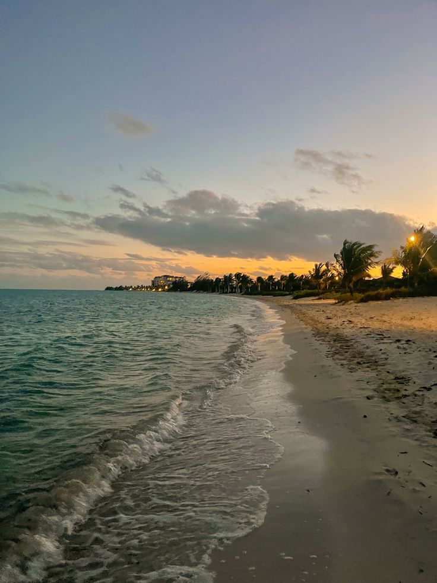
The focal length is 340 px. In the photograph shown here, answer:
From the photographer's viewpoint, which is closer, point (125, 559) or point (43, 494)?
point (125, 559)

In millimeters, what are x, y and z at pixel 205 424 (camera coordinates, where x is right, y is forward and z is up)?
(-274, 7047, -2731)

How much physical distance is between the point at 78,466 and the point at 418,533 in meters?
4.62

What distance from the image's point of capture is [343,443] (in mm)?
5488

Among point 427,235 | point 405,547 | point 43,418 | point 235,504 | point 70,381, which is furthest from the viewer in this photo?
point 427,235

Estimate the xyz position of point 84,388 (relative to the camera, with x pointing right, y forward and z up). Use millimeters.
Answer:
(-4026, 10273, -2915)

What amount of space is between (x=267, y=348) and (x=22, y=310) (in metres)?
49.4

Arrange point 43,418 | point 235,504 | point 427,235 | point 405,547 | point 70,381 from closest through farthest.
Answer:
point 405,547 → point 235,504 → point 43,418 → point 70,381 → point 427,235

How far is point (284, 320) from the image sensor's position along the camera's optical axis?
3062 cm

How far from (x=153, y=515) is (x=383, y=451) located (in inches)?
130

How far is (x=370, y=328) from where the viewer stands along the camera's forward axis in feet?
58.3

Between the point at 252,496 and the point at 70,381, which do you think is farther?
the point at 70,381

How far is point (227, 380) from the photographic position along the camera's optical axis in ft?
34.6

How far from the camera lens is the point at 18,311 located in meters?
50.5

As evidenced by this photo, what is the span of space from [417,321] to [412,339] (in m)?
6.10

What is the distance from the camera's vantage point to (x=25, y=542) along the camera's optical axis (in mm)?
3646

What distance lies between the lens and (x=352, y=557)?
301 centimetres

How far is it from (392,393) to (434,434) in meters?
2.27

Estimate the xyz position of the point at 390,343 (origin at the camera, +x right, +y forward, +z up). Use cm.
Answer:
(647, 1291, -194)

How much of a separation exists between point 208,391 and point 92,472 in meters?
4.71

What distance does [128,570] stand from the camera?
10.4ft

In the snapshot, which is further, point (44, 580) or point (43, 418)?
point (43, 418)

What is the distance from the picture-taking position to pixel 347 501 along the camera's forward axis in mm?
3906
